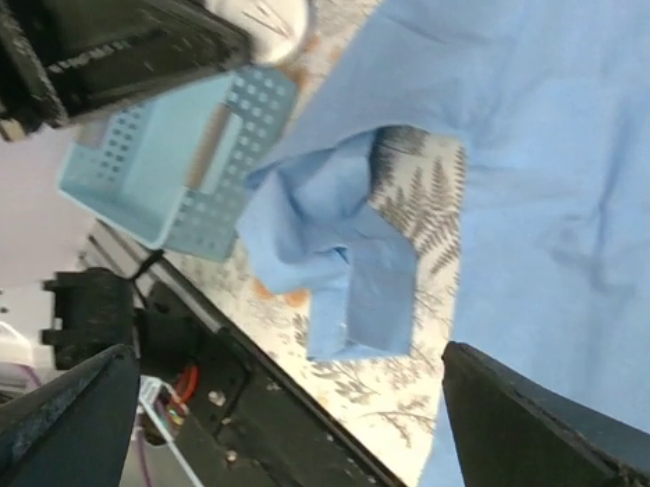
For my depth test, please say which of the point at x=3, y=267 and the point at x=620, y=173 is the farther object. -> point at x=3, y=267
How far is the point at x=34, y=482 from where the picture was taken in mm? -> 86
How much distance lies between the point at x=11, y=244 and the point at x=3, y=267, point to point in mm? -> 35
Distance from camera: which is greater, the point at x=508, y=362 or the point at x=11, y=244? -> point at x=11, y=244
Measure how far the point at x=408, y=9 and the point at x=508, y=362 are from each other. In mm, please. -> 313
